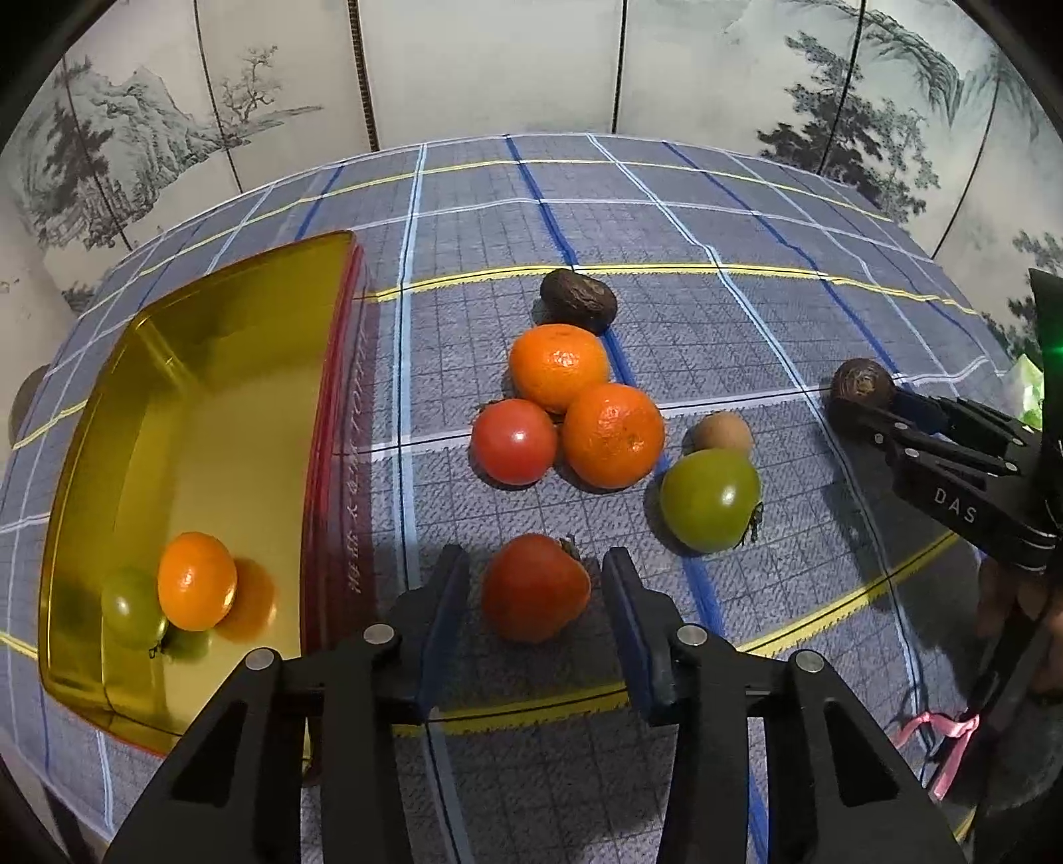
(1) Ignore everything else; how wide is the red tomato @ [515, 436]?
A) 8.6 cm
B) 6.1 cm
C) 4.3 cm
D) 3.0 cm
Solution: D) 3.0 cm
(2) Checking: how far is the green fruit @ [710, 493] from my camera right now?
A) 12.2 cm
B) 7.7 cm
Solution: A) 12.2 cm
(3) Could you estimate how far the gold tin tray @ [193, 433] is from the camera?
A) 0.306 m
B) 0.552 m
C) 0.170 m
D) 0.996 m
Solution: C) 0.170 m
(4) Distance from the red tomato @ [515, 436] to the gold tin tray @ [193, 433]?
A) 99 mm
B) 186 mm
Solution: B) 186 mm
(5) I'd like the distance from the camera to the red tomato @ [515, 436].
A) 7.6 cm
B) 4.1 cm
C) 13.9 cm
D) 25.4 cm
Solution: C) 13.9 cm
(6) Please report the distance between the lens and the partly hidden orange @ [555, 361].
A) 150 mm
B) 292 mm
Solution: A) 150 mm
